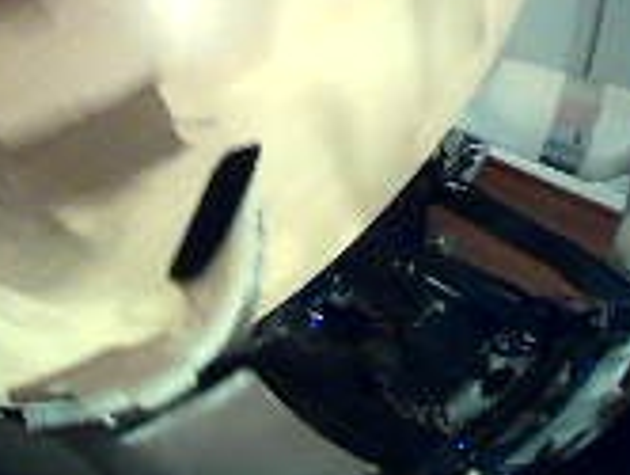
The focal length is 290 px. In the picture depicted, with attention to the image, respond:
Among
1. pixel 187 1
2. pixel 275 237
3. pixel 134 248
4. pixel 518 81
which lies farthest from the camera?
pixel 518 81

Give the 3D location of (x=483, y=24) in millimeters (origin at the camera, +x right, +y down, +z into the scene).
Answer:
(147, -141, 176)

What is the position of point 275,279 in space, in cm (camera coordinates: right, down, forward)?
(-2.2, 2.5, 18.6)

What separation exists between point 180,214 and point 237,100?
0.155 feet

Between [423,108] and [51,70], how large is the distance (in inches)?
7.41

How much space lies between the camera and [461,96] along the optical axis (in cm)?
21.0

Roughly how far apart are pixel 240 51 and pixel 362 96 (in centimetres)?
6.8

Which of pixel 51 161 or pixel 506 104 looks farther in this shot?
pixel 506 104

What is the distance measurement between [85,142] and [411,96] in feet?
0.519

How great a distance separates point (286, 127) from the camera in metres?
0.103

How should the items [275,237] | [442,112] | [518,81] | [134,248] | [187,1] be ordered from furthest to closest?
[518,81], [442,112], [275,237], [134,248], [187,1]

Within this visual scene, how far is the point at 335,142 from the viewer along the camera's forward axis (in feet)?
0.427

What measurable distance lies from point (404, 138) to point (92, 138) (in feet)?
0.539

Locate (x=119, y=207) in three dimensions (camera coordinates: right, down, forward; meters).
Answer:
(-0.060, -0.002, 0.086)

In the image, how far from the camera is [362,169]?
16.3cm

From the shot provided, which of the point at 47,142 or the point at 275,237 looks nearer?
the point at 47,142

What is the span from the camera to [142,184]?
84 millimetres

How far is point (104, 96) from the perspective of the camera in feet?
0.186

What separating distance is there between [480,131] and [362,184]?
194 millimetres

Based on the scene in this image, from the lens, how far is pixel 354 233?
8.50 inches

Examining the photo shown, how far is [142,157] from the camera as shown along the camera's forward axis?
0.254 feet

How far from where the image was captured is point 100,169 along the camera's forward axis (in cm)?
7.2

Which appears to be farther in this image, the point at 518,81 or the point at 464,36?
the point at 518,81
